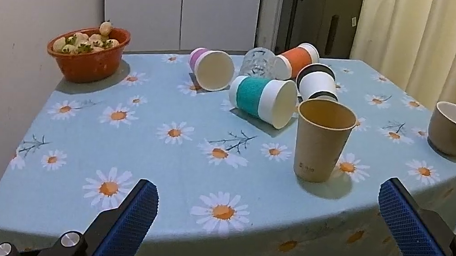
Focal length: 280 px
Estimate the pink-based cup near (212, 67)'s real width, not how big it looks in the image. Roughly is fine. Say it as you would aloud.

three inches

Who's closer to the camera, the teal-sleeved cup near (267, 99) or the pink-based cup near (212, 67)?

the teal-sleeved cup

How far is it from the teal-sleeved cup near (267, 99) over to the orange bowl near (90, 67)? Roughly is fine. Say it as you would aloud.

thirteen inches

